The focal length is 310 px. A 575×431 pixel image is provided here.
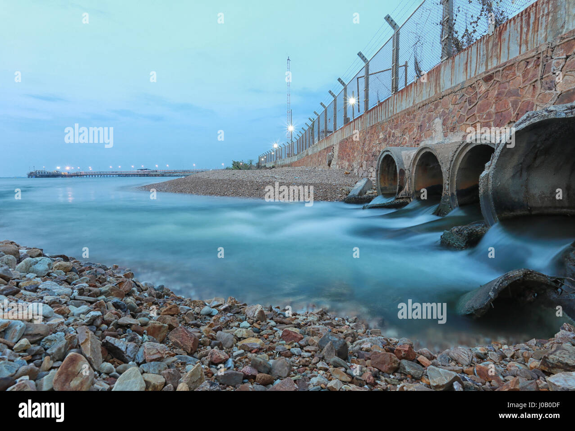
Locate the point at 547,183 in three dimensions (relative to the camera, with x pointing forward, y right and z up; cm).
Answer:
(391, 324, 40)

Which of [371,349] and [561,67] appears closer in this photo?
[371,349]

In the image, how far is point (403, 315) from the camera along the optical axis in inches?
108

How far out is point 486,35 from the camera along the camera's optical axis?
225 inches

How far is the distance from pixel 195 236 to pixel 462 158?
4.98 metres

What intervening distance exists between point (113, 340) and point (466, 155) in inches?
216

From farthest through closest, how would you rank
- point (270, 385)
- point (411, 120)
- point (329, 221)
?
point (411, 120)
point (329, 221)
point (270, 385)

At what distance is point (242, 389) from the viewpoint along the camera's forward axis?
4.92ft

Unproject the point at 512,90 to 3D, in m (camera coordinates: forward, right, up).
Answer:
(5.07, 3.64, 2.02)

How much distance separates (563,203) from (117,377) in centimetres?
501

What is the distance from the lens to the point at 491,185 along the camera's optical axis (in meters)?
3.86

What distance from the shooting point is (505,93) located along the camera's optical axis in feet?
17.2

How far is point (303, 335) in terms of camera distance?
2142 millimetres

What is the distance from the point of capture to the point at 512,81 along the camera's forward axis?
5.07 metres

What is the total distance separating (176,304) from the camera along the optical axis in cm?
269

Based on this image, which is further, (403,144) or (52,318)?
(403,144)

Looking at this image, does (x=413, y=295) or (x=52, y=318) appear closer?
(x=52, y=318)

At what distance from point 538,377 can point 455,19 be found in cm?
789

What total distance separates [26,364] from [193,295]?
1874 millimetres

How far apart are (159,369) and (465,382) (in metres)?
1.54

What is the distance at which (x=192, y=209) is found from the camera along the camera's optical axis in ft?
31.8

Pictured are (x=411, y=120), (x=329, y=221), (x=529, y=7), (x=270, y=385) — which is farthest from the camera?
(x=411, y=120)

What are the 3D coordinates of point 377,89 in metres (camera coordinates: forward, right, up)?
(11.71, 3.36, 4.68)
